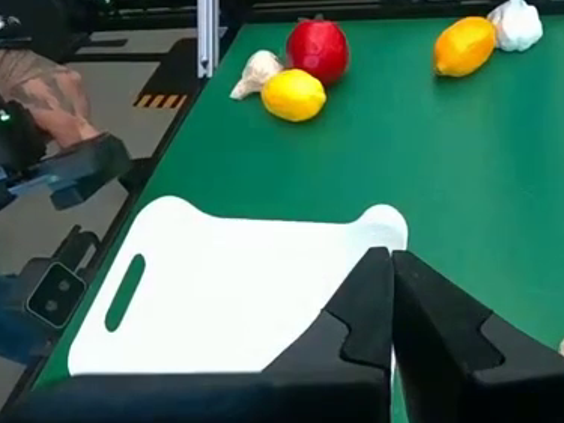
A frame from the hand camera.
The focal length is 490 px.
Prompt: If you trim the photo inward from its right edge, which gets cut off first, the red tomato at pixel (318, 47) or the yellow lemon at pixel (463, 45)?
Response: the yellow lemon

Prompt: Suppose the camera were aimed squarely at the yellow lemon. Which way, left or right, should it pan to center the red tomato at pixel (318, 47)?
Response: left

